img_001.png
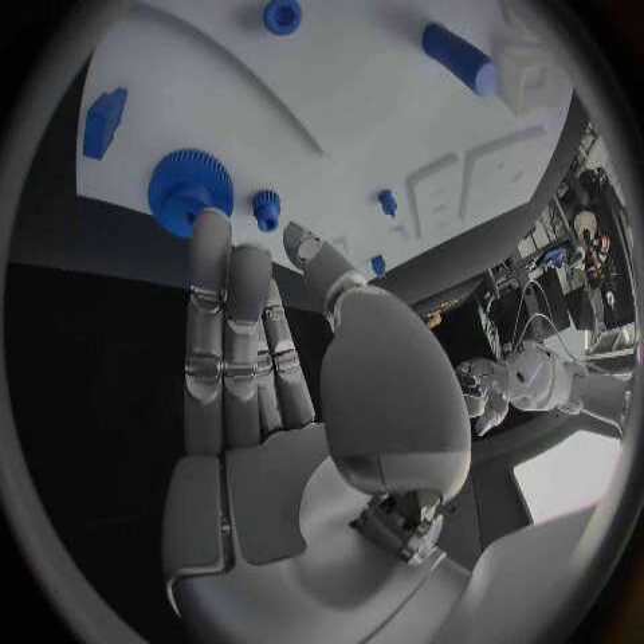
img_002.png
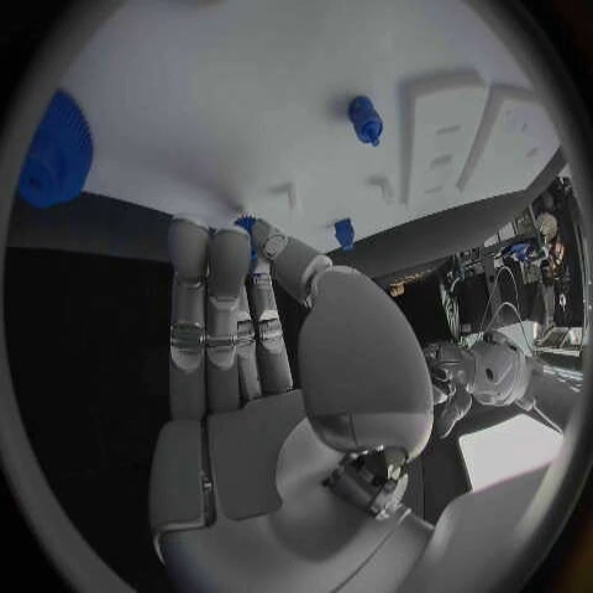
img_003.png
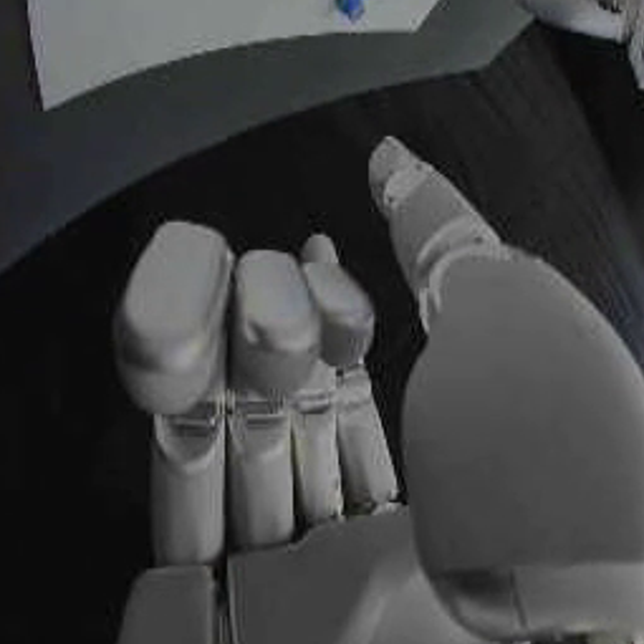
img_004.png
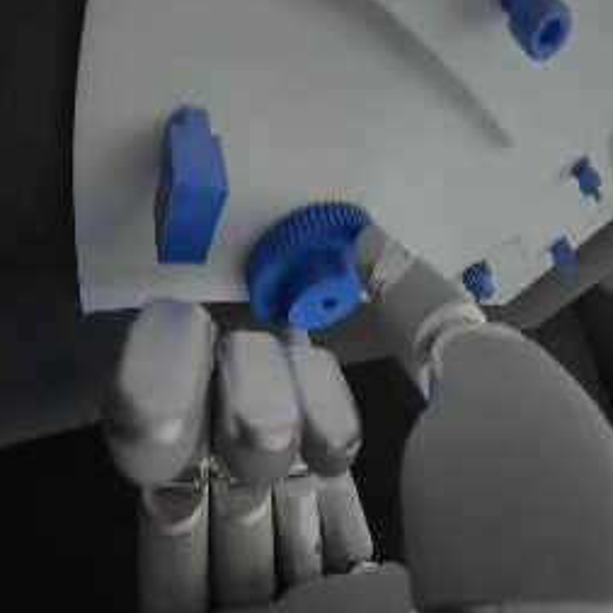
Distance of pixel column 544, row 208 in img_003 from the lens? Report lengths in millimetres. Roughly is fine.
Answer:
1242 millimeters
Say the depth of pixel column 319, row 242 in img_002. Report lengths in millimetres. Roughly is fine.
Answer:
215 millimeters
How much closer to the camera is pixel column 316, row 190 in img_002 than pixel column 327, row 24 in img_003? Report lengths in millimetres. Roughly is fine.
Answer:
142 millimeters
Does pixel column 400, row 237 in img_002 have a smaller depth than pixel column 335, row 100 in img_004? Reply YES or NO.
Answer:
NO
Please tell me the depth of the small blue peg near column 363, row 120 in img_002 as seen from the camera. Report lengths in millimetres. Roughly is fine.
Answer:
55 millimeters
